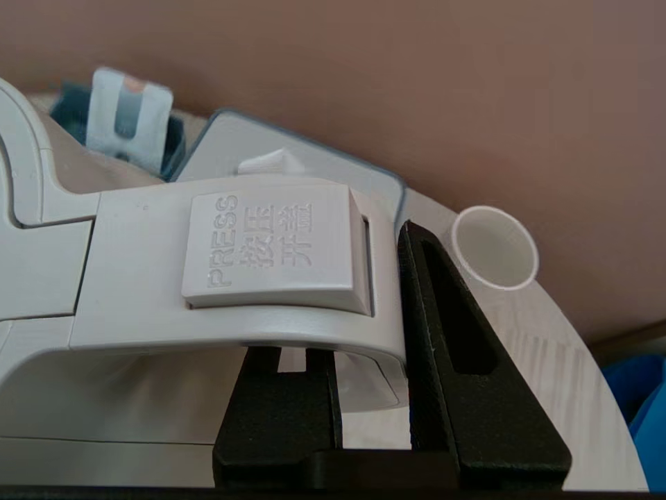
Looking through the camera, the surface at (175, 67) is about 430 millimetres away.
The distance from the white tumbler near (495, 246) to the surface at (529, 259) is 31 millimetres.
Measured from the camera, the surface at (599, 478) is 382 millimetres away.
In this image, the depth of the white tumbler near (495, 246) is roughly 377 millimetres.
The camera is separated from the surface at (624, 83) by 366 millimetres.
